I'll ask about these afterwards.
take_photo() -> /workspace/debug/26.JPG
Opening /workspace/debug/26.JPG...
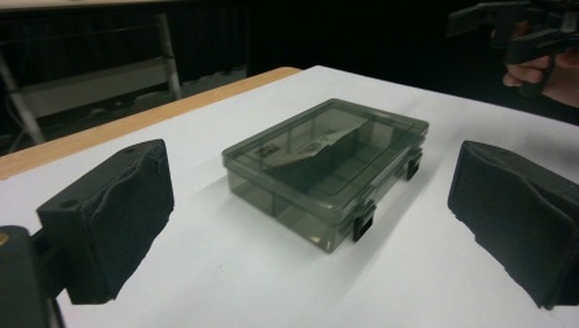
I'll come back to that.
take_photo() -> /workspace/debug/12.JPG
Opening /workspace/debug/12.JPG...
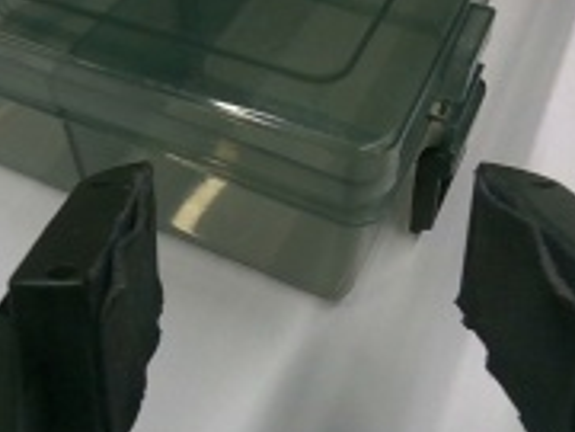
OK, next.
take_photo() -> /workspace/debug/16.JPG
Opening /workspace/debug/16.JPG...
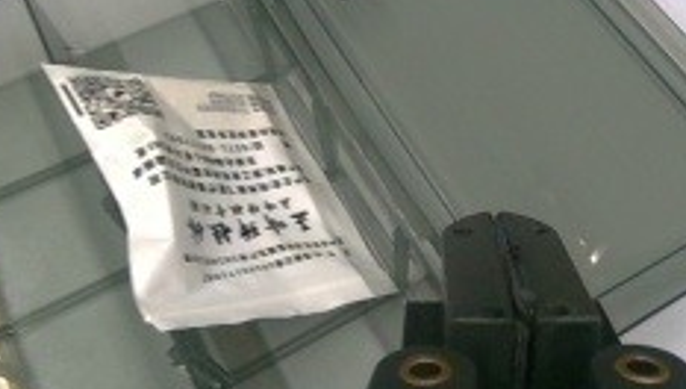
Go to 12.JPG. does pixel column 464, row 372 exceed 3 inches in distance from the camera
yes
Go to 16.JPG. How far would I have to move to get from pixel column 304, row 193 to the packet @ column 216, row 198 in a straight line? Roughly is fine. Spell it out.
one inch
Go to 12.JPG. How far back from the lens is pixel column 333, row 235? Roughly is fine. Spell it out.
five inches
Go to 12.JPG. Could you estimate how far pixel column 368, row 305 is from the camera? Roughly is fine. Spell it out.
six inches
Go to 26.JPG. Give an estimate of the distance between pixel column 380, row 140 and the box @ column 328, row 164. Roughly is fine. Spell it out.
four inches
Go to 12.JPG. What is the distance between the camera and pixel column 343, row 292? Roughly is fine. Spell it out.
six inches
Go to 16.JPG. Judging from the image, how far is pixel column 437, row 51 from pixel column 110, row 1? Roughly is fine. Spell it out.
five inches
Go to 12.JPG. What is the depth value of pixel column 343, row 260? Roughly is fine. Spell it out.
five inches
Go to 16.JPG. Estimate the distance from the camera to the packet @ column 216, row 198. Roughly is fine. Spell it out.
eight inches
